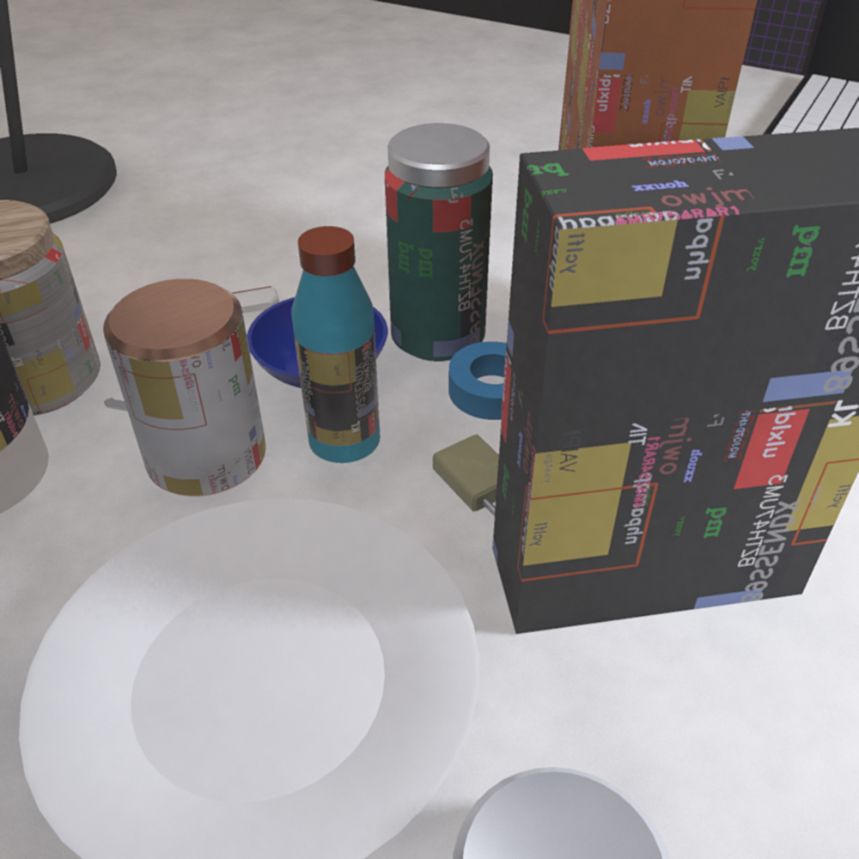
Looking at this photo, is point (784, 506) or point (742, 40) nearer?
point (742, 40)

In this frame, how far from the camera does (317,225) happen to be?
0.76 meters

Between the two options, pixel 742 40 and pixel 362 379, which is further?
pixel 362 379

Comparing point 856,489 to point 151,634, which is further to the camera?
point 856,489

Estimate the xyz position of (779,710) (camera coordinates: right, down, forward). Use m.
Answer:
(0.167, 0.135, 0.422)

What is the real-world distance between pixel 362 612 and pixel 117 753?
133 millimetres

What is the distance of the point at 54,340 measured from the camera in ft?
1.81

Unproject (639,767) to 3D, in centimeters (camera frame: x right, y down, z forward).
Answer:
(9.6, 15.4, 40.1)

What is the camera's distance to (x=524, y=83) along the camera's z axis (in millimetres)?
994

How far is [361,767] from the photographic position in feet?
1.29

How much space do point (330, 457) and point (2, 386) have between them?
0.19m

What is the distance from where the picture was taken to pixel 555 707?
42.3 cm

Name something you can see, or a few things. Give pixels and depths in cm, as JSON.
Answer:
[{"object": "box", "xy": [677, 374], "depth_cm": 34.8}, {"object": "can", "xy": [187, 385], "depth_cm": 46.5}]

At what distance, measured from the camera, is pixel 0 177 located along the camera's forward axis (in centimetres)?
79.2

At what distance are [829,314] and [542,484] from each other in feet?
0.43

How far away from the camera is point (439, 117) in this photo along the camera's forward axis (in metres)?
0.93

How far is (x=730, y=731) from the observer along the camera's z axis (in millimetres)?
414

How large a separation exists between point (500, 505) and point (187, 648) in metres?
0.17
